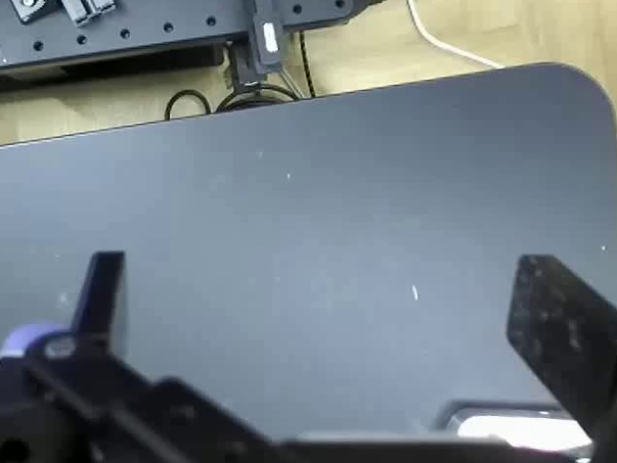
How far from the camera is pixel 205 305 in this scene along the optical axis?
54.5 cm

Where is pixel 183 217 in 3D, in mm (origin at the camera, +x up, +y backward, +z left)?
(10, -532, 94)

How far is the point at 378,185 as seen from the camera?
561 millimetres

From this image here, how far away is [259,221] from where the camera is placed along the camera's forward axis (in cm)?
54.5

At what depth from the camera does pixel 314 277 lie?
22.03 inches

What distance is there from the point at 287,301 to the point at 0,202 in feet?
0.753

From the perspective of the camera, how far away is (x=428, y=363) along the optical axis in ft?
1.929

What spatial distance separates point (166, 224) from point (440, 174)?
0.212m

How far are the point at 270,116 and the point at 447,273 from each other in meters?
0.183

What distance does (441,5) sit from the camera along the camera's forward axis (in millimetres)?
1409

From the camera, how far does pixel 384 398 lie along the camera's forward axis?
0.585 m

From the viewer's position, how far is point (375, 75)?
4.600ft

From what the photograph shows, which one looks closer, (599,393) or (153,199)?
(599,393)

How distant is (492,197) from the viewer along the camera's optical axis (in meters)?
0.580

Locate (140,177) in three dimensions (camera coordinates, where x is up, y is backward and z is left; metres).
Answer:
(0.040, -0.521, 0.125)

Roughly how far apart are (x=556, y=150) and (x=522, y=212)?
5.4 centimetres

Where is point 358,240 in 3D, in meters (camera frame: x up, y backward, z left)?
(-0.006, -0.563, -0.036)

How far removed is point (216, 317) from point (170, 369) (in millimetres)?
53

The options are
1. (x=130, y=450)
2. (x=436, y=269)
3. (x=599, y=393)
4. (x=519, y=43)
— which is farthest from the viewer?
(x=519, y=43)

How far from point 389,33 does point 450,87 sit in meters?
0.878

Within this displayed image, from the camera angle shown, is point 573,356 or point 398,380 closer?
point 573,356

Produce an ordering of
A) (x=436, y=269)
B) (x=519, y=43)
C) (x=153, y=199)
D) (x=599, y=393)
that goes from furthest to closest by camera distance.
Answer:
(x=519, y=43) → (x=436, y=269) → (x=153, y=199) → (x=599, y=393)

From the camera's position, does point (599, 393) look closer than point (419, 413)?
Yes
